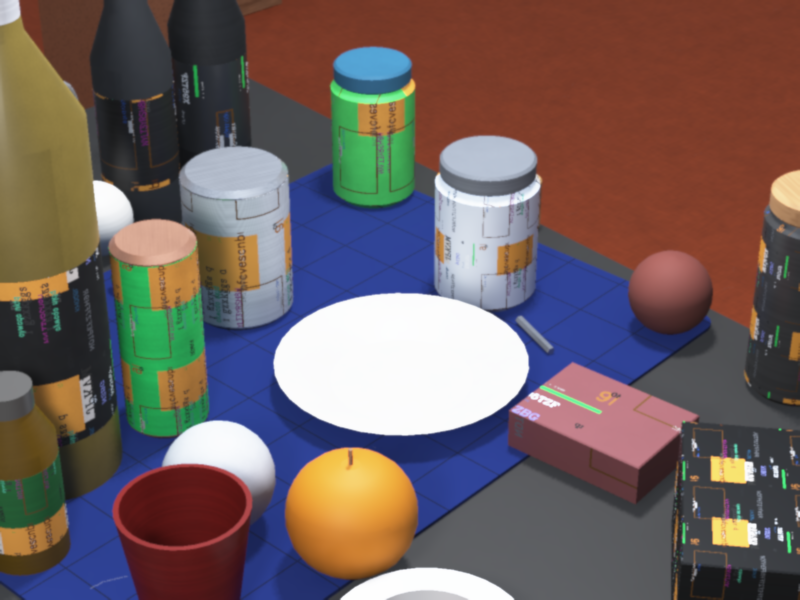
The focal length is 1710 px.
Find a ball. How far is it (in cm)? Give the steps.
Position in the image: (670, 292)
Endpoints: (628, 293), (712, 293)
Apparent size = 712 - 628 = 84 px
True size ≈ 5.7 cm
Depth = focal length · true size / apparent size = 1710 · 5.7 / 84 = 116.0 cm
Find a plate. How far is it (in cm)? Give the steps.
Position in the image: (401, 364)
Endpoints: (274, 364), (527, 364)
Apparent size = 527 - 274 = 253 px
True size ≈ 16.6 cm
Depth = focal length · true size / apparent size = 1710 · 16.6 / 253 = 112.2 cm
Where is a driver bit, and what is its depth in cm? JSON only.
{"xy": [535, 335], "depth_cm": 118.0}
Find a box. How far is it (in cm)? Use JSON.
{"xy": [600, 431], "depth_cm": 104.5}
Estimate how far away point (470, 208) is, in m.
1.167
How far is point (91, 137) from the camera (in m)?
1.462
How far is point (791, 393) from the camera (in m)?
1.109
